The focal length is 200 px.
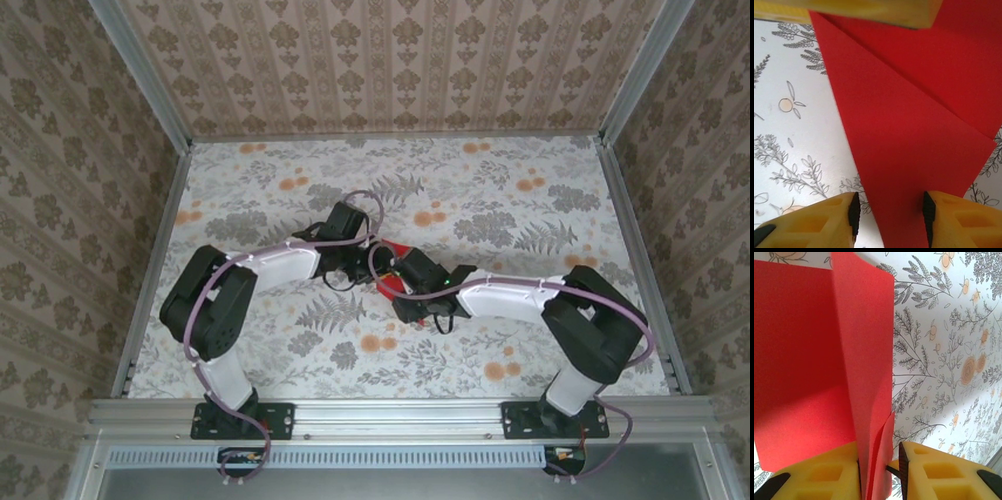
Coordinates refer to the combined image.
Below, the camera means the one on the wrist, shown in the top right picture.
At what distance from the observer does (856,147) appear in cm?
11.0

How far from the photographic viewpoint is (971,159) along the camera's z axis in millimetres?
100

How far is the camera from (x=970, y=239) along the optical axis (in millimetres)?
55

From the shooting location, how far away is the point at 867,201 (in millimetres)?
111

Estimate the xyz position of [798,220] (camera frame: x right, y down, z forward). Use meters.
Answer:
(-0.027, 0.032, 0.068)

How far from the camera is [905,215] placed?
106mm

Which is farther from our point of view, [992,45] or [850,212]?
[992,45]

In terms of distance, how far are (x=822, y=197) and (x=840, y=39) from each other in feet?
0.286

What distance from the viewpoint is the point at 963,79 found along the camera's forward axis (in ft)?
0.326

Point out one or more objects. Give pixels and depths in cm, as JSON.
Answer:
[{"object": "paper", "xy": [903, 128], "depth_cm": 10.5}]

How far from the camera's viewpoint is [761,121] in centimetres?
12.0

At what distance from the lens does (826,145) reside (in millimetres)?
114

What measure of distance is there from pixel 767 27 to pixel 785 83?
0.035 m

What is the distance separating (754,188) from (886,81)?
99 mm

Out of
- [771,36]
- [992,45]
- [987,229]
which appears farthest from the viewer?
[771,36]

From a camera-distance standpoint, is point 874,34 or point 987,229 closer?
point 987,229

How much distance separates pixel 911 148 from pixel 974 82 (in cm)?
4.6

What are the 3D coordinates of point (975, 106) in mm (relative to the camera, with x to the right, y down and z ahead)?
(49, -9, 99)
